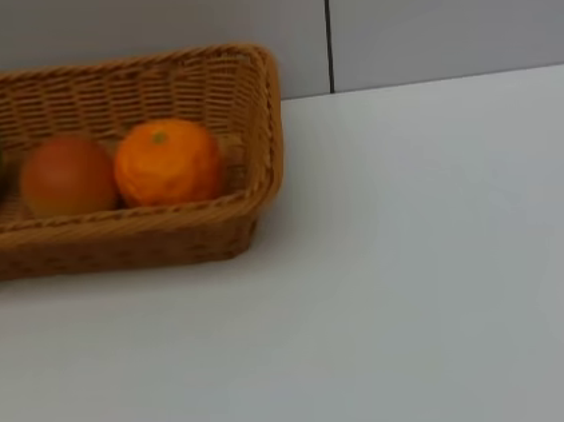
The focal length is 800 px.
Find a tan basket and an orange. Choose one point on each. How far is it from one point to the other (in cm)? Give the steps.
Tan basket: at (223, 87), depth ~ 64.7 cm
Orange: at (167, 159), depth ~ 55.0 cm
Offset across the image ~ 8.2 cm
Depth offset = 64.7 - 55.0 = 9.7 cm
Straight-line distance = sqrt(offset across the image**2 + depth offset**2) = sqrt(8.2**2 + 9.7**2) = 12.7 cm
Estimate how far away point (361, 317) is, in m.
0.512
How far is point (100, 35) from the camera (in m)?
0.651
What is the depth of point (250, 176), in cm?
58.7
